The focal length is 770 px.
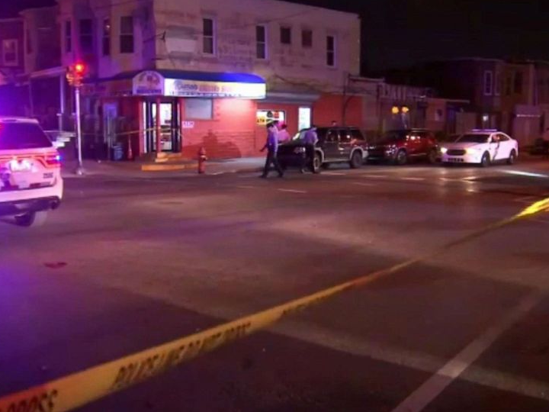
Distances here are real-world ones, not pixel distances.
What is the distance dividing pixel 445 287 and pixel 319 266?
1.74 m

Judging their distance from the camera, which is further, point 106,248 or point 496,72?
point 496,72

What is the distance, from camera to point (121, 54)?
31938mm

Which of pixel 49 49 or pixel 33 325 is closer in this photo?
pixel 33 325

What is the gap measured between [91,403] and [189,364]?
42.0 inches

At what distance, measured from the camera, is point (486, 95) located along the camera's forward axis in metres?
58.5

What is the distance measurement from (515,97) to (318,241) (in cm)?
5252

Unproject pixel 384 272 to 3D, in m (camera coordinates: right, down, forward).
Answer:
(1.35, 0.82, 9.59)

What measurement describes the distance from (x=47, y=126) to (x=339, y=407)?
33555 mm

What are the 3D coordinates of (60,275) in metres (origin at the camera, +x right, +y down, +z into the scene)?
(-2.55, 0.83, 9.13)

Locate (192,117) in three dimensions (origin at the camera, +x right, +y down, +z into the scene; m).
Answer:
(-3.48, -3.77, 32.74)

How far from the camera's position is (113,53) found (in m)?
32.1

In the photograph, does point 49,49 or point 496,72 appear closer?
point 49,49

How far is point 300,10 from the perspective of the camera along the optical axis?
37756mm

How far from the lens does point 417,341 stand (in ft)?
22.1

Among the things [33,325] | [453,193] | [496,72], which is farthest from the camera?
[496,72]

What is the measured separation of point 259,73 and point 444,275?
2754 cm

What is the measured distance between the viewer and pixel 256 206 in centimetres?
1658

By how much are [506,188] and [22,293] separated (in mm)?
17020

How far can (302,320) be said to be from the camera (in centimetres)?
737

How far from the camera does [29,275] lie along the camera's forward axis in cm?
911

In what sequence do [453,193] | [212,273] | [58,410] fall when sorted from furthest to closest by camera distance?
[453,193] > [212,273] > [58,410]

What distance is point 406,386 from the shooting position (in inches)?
220
